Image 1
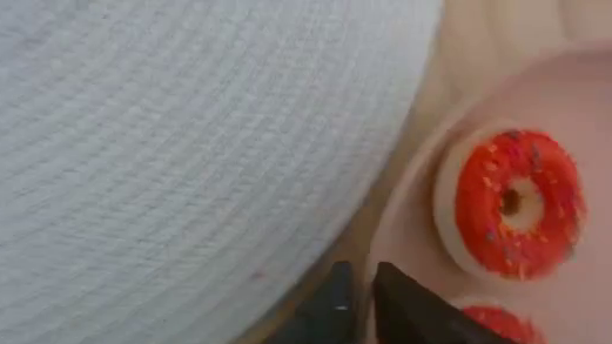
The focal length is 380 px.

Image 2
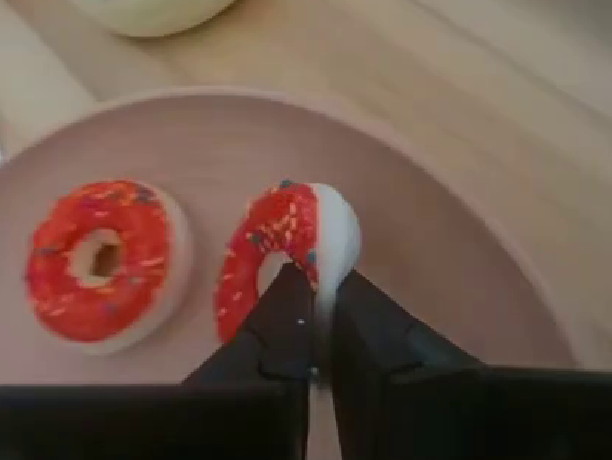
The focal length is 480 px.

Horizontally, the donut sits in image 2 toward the left.
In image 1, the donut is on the right.
